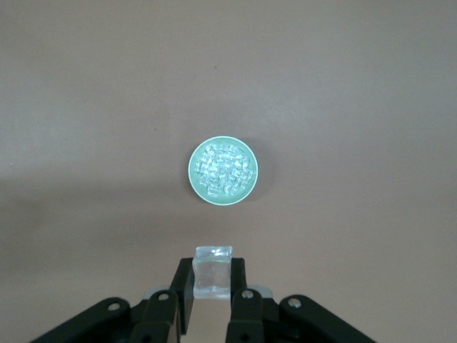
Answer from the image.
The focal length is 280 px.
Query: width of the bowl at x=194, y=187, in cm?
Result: 13.7 cm.
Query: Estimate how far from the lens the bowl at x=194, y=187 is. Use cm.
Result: 54.7 cm.
